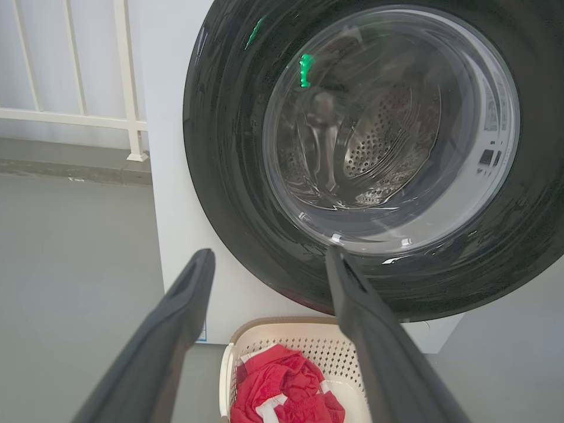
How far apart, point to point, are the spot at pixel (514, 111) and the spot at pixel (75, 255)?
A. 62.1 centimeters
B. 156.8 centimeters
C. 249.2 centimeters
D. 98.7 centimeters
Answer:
D
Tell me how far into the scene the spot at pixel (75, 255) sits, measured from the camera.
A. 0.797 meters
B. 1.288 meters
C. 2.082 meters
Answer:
A
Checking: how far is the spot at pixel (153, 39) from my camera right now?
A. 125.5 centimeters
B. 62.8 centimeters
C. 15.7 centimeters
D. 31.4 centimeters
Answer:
D
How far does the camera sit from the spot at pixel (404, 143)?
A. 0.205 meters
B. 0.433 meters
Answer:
B
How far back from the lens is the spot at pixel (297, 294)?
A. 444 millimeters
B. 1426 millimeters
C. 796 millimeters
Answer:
A
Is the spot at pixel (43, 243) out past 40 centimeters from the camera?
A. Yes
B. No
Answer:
A
